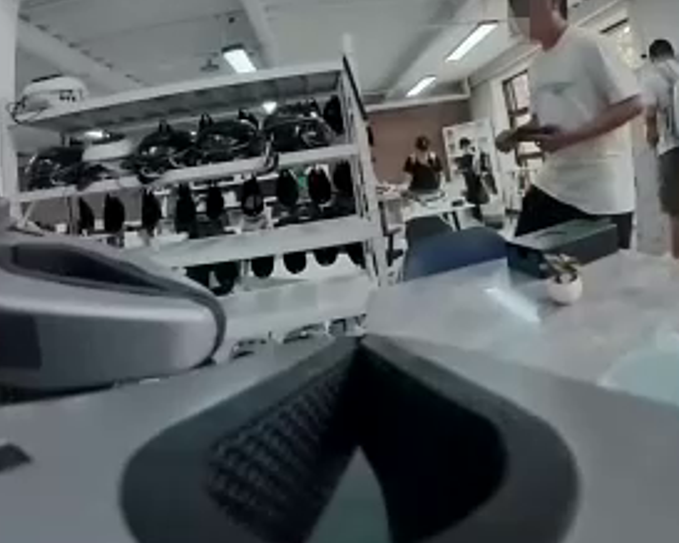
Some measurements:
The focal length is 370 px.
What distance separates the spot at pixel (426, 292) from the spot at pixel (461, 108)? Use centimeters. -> 489.4
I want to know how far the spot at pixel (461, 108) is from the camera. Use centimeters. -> 488.7
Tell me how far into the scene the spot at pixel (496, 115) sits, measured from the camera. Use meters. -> 4.593
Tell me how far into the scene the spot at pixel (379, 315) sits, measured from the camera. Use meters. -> 0.830
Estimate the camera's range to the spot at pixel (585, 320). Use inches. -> 22.7
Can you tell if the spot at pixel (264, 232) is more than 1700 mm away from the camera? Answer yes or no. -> Yes.
